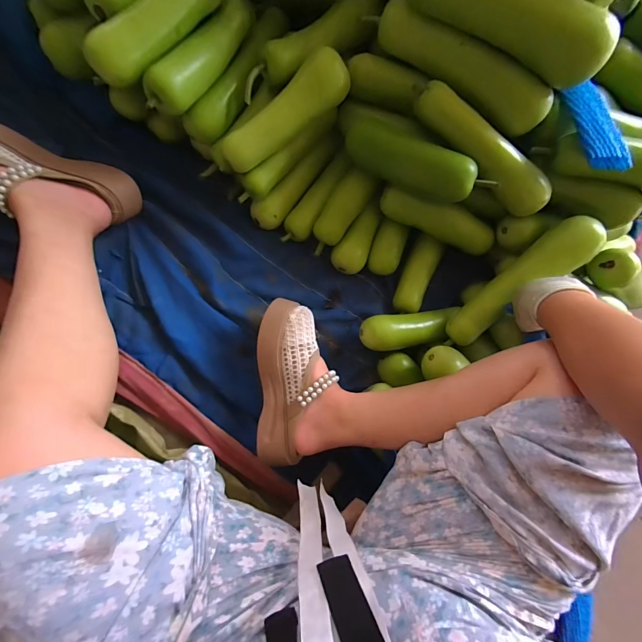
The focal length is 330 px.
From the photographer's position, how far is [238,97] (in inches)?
19.45

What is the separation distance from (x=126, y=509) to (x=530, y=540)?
0.38m

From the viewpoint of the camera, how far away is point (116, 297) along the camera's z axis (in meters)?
0.55

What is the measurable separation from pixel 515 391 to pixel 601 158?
31.2cm

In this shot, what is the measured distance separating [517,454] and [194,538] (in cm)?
32.4

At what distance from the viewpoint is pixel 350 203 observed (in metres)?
0.55

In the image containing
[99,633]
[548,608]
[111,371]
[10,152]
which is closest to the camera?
[99,633]

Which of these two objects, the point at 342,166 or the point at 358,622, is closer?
the point at 358,622

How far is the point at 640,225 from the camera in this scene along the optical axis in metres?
0.70

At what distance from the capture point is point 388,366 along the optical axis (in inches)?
22.65

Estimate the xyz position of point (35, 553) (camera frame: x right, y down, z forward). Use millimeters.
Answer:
(-220, 179, 256)

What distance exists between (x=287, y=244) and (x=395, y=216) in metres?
0.19

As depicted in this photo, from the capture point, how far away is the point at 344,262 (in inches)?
23.00

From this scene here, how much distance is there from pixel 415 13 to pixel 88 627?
0.72 meters

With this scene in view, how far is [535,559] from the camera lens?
0.31m

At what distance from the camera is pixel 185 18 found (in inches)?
16.71

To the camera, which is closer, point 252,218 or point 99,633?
point 99,633

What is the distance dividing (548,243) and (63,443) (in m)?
0.65

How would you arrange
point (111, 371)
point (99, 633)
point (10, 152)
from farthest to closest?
point (10, 152), point (111, 371), point (99, 633)

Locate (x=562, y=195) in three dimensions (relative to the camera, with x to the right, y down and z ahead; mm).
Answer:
(380, -198, 525)

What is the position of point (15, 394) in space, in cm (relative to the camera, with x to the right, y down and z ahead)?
(-28.7, 6.9, 31.3)

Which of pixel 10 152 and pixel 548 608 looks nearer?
pixel 548 608

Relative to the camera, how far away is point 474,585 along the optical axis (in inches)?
12.30
